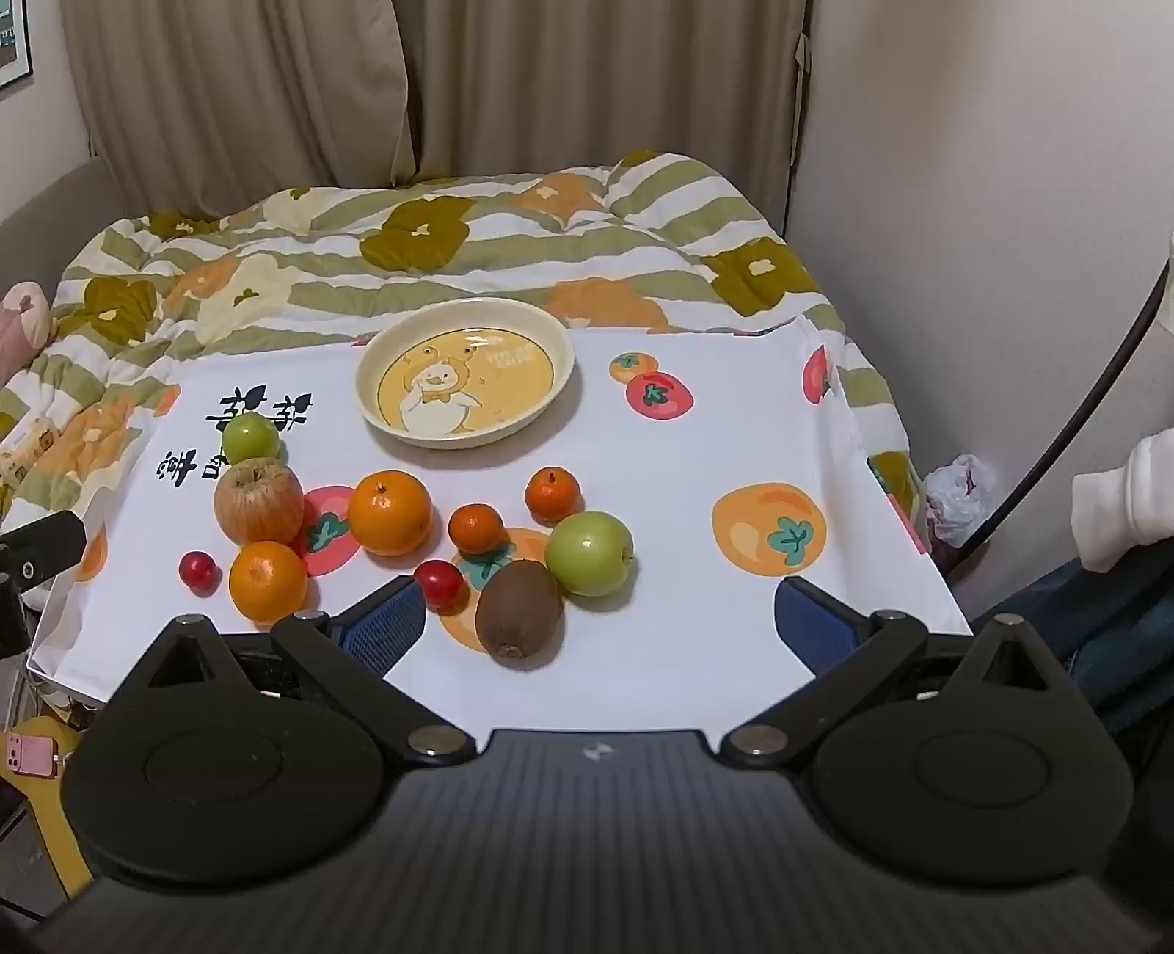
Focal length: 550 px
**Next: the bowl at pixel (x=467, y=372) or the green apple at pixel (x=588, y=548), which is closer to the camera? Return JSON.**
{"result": "green apple"}

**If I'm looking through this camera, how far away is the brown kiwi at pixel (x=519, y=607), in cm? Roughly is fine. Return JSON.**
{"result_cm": 31}

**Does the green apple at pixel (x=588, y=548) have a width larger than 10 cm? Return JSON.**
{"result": false}

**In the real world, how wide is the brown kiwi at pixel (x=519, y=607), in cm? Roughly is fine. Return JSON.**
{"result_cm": 5}

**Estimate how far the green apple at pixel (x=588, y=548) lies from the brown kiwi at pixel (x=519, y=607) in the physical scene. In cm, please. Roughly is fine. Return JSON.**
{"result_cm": 5}

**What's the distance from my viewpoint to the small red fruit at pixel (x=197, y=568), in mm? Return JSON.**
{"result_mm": 325}

